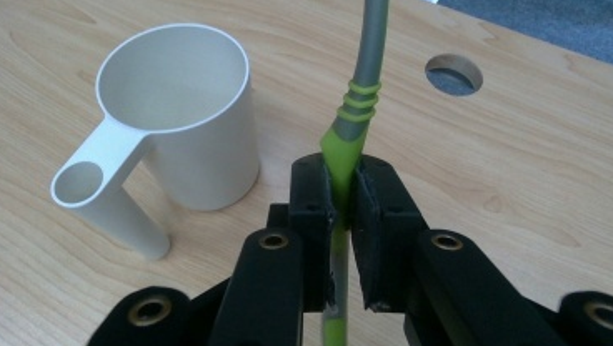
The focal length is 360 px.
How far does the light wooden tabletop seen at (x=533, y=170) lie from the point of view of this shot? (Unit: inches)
10.6
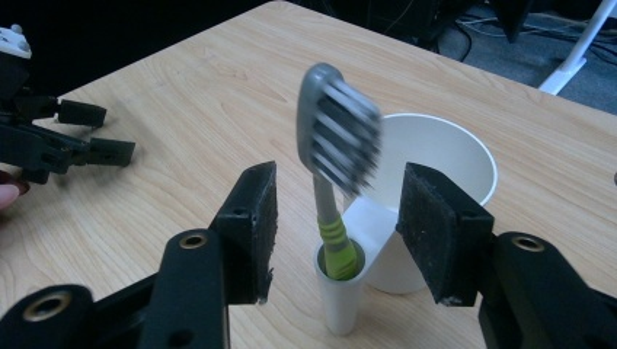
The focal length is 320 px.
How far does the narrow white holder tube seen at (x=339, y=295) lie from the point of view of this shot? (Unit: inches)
5.3
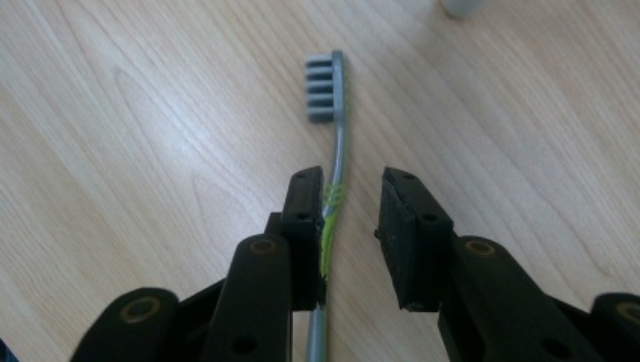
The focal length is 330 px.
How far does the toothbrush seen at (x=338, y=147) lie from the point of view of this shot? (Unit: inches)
5.6
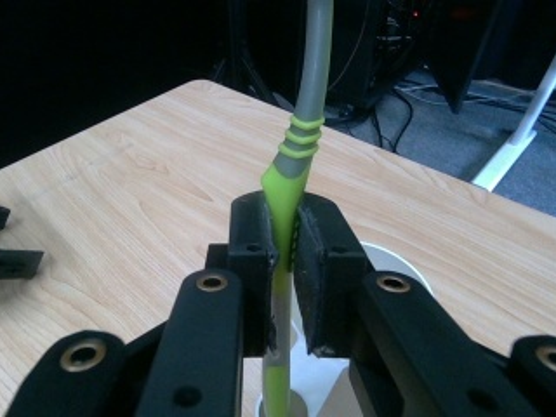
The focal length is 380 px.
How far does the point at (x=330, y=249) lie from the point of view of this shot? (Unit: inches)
3.1
